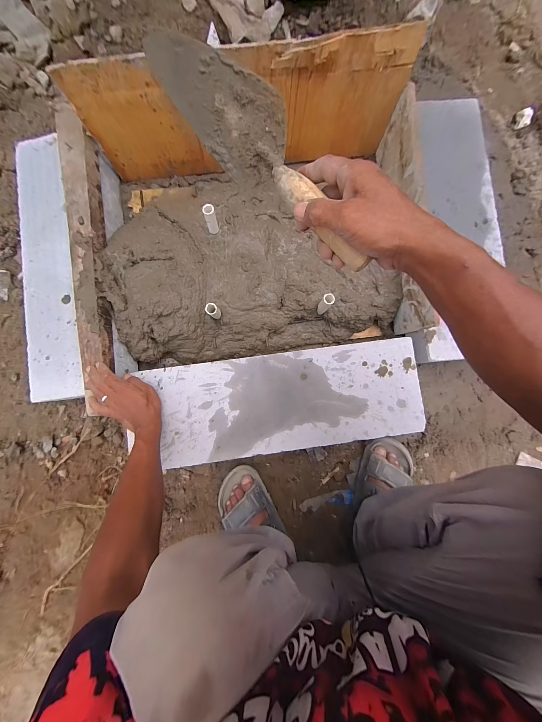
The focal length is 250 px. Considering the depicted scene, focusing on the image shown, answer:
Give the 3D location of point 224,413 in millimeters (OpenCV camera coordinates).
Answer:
(-94, 105, 498)

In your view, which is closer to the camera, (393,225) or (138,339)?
(393,225)

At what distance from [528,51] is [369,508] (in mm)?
1221

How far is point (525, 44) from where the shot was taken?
65.8 cm

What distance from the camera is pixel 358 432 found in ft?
1.66

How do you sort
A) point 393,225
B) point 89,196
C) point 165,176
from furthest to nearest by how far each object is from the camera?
1. point 165,176
2. point 89,196
3. point 393,225

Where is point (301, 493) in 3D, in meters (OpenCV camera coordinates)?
(0.072, 0.309, 0.579)

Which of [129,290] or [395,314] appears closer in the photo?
[129,290]

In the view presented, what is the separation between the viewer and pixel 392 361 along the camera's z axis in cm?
51.7

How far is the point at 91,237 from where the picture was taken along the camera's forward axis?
49.4 cm

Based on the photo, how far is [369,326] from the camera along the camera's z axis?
617 millimetres

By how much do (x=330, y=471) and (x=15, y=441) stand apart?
2.424 ft

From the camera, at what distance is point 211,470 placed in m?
0.56

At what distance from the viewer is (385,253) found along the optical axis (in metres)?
0.22

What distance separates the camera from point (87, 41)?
0.69 m

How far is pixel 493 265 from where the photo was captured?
192mm

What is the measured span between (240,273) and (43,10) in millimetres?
1012

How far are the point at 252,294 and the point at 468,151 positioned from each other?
0.58m

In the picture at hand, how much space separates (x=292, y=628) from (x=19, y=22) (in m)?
1.47

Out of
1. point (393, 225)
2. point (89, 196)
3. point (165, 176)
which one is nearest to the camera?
point (393, 225)

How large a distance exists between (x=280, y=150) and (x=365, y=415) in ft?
1.49

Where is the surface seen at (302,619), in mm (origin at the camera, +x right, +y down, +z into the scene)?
(30, 250, 240)

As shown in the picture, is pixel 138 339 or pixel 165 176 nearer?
pixel 138 339
